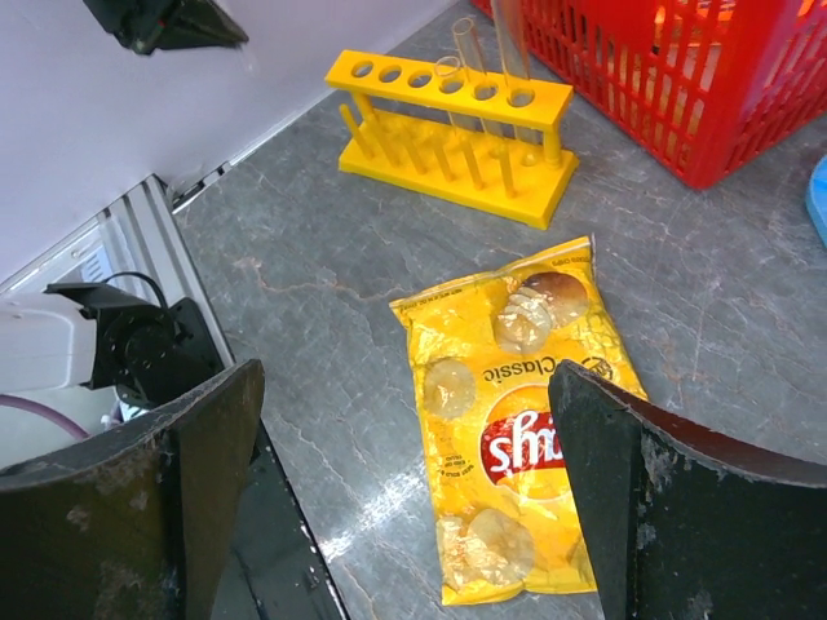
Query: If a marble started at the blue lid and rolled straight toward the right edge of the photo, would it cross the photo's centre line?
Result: No
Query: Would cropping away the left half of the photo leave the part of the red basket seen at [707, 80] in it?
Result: Yes
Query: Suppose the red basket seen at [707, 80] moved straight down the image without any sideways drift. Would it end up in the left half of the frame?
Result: No
